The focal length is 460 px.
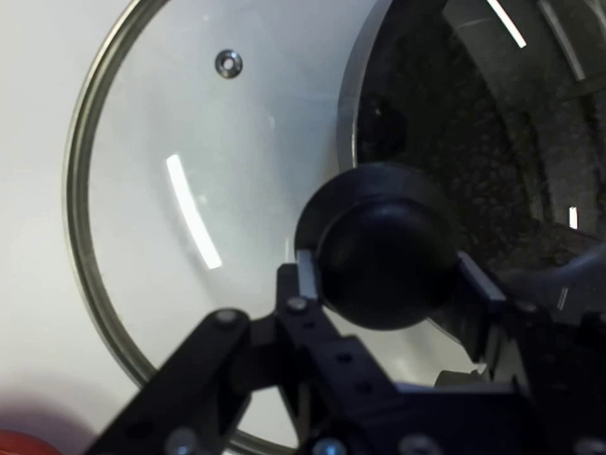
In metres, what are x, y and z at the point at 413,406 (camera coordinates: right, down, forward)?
(0.020, 0.033, 0.085)

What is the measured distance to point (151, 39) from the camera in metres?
0.292

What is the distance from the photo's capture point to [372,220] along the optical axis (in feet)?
0.488

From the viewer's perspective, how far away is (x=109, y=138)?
12.06 inches

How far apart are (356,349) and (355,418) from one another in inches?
0.87

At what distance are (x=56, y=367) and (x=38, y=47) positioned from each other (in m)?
0.228

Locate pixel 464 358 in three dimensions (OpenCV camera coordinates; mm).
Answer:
(126, 103, 365)

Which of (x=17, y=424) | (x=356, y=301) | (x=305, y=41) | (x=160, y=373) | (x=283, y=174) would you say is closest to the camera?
(x=160, y=373)

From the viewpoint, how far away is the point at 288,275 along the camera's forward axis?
150 millimetres

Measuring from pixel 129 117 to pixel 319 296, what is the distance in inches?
8.90

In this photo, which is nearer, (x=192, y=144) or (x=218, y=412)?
(x=218, y=412)

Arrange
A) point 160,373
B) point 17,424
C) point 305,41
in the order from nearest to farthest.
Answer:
point 160,373 → point 305,41 → point 17,424

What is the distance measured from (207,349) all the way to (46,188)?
0.859ft

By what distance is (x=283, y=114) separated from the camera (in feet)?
1.012

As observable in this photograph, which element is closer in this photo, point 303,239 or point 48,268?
point 303,239

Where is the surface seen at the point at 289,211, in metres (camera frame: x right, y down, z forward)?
(-0.010, -0.011, 0.326)

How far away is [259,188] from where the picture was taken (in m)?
0.321

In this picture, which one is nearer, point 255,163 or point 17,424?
point 255,163

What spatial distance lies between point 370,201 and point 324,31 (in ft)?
0.609

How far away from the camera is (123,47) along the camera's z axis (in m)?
0.180

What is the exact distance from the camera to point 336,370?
0.311 feet

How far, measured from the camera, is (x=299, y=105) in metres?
0.308

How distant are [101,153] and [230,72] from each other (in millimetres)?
102
